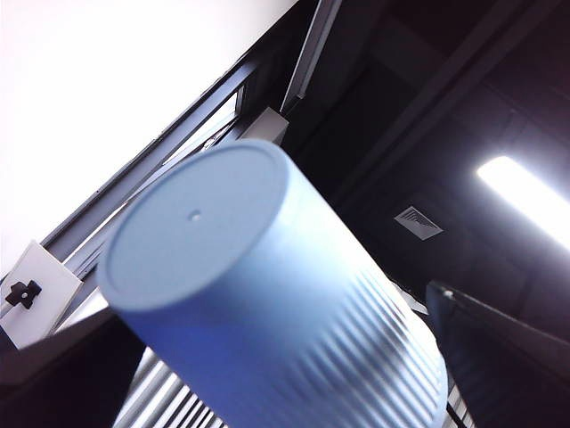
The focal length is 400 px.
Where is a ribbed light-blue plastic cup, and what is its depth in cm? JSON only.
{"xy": [230, 267], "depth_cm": 8.5}
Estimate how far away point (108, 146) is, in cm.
137.6
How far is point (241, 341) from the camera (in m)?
0.090
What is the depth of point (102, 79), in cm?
114.2
